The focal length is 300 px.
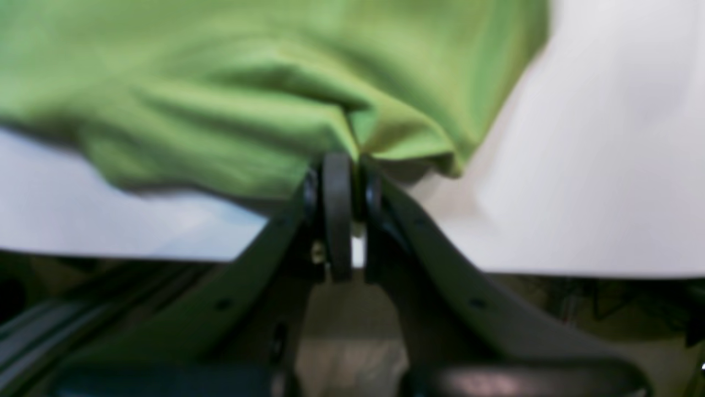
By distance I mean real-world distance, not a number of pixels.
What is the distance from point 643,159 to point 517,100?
0.090 m

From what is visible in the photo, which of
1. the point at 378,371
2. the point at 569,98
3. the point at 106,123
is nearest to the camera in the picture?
the point at 106,123

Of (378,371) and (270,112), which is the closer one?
(270,112)

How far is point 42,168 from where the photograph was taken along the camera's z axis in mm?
151

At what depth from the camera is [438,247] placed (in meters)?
0.073

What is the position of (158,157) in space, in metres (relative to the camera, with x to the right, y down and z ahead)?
(-0.089, -0.019, 0.137)

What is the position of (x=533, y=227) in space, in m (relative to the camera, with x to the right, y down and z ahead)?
(0.108, 0.017, 0.180)

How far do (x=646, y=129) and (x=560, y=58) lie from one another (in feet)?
0.231

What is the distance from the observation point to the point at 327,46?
15.0 cm

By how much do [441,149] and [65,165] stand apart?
0.189 m

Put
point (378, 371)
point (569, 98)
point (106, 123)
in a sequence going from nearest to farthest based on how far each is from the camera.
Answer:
point (106, 123), point (569, 98), point (378, 371)

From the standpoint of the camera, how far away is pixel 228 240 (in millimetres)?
164

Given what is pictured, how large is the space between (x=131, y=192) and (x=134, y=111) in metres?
0.046

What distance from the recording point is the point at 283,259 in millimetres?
72

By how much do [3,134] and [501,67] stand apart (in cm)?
25.6

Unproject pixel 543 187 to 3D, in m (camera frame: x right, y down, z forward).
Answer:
(0.112, -0.007, 0.177)

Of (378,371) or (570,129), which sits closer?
(570,129)

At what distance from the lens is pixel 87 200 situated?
0.155 m

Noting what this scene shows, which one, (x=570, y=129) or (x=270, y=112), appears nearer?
(x=270, y=112)

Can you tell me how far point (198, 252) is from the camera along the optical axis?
0.537 ft

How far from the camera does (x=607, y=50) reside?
16.8cm

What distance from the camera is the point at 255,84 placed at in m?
0.137

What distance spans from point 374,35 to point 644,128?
169mm
